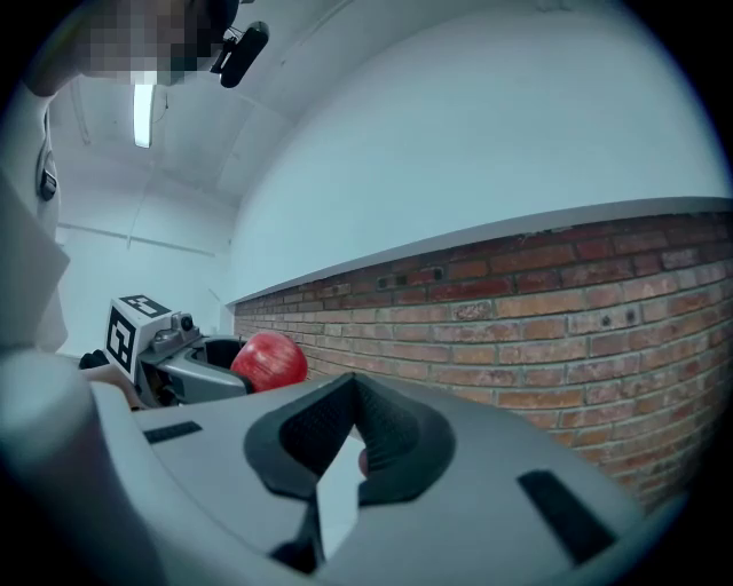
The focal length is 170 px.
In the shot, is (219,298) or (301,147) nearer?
(301,147)

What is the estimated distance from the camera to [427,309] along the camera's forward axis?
48.7 cm

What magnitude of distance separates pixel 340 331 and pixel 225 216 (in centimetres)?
253.1

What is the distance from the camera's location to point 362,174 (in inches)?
20.83

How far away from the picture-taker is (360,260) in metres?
0.52

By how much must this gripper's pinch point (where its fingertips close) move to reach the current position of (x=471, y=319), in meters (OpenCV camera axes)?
(0.283, 0.023, 0.303)

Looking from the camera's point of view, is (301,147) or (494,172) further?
(301,147)

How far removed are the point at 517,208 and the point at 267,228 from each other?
125.3 cm

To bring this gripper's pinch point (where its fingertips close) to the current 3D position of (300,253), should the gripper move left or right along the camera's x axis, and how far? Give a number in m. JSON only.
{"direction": "left", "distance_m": 0.268}

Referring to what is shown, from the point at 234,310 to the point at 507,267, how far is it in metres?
2.56

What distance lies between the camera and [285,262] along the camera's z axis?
2.556 ft

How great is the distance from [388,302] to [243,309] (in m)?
1.75

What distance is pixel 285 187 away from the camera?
948 mm

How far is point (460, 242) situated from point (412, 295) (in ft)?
0.69

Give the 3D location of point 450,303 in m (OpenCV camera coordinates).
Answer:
(0.234, 0.036, 0.449)

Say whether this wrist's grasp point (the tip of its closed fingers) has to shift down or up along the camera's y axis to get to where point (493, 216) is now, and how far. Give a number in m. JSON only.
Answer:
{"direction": "up", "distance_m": 0.202}

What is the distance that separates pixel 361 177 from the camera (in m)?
0.53

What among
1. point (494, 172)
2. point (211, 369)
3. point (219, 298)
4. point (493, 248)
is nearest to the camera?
point (211, 369)

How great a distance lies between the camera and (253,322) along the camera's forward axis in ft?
4.47

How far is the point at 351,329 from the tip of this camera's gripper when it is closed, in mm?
564

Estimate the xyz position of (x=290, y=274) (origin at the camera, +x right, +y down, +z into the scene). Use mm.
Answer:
(-336, -75, 734)

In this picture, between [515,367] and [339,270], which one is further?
[339,270]

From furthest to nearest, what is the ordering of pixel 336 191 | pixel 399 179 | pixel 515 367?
pixel 336 191 > pixel 399 179 > pixel 515 367

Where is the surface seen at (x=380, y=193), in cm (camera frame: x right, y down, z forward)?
(4.4, -28.5, 46.9)

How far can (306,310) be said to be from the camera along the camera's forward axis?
0.86 meters

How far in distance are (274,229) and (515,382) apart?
1.26 meters

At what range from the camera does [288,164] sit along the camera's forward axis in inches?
40.45
